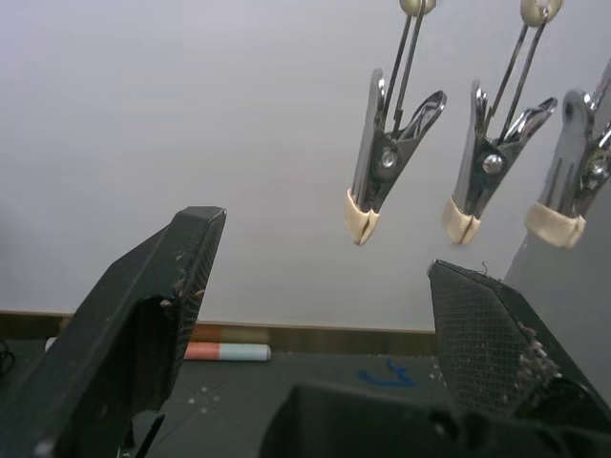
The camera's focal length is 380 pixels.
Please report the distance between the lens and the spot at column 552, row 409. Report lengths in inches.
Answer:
2.4 inches
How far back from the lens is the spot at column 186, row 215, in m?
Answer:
0.085 metres
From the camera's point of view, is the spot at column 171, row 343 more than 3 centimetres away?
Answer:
Yes
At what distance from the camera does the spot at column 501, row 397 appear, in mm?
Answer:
68 millimetres
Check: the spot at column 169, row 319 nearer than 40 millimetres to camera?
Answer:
No
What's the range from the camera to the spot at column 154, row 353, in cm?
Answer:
6.6 centimetres
